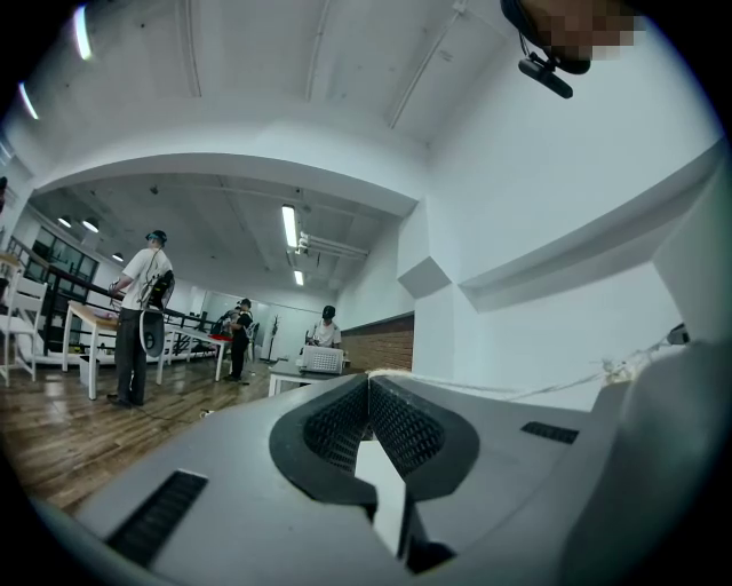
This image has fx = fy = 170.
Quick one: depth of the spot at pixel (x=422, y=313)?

Approx. 122.6 centimetres.

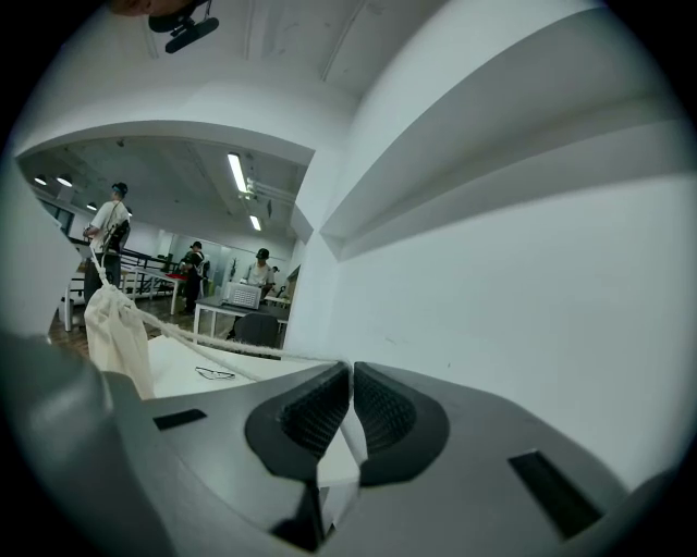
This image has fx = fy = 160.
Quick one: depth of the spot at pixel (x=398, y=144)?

Approx. 30.8 centimetres.

